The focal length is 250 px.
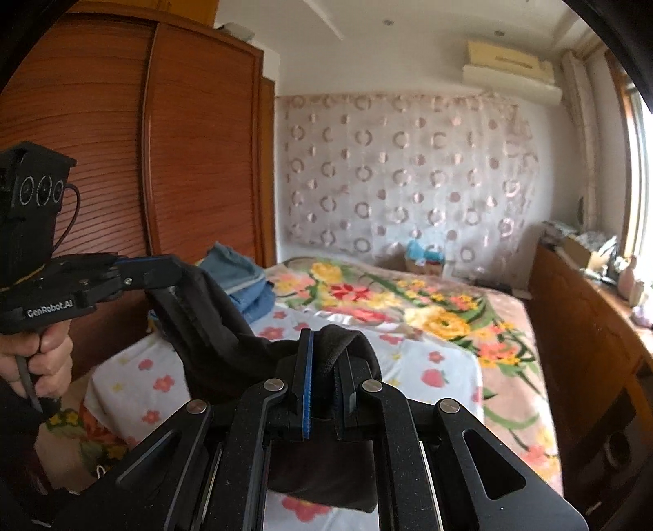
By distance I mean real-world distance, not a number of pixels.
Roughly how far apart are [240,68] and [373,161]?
128.4 cm

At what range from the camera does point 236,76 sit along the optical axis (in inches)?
39.12

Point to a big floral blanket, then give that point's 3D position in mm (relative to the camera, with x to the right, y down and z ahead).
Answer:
(429, 306), at (538, 176, 1147)

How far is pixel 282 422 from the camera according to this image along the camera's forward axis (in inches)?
2.62

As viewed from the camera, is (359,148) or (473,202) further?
(359,148)

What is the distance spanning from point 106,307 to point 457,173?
90.53 inches

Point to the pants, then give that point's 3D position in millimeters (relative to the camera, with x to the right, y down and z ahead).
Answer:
(220, 326), at (-67, 38, 159)

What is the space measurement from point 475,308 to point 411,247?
3.167 feet

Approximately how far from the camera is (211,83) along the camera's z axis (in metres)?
0.88

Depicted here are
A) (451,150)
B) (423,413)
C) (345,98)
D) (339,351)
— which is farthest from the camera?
(345,98)

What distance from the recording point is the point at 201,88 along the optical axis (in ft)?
2.75

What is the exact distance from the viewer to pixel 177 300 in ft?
0.51

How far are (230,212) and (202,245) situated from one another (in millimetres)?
249

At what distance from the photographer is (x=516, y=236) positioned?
155.4cm

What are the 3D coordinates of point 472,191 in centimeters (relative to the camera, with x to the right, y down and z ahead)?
(120.3, -62.1, 164.2)

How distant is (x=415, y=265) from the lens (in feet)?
6.03

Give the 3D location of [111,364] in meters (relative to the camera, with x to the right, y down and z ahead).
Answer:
(-0.434, 0.195, 0.365)

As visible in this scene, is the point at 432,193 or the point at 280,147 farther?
the point at 280,147

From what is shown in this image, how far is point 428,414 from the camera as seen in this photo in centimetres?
6.7

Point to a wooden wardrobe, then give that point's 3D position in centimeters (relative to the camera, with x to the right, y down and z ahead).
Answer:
[122,143], at (-73.3, -47.5, 62.9)
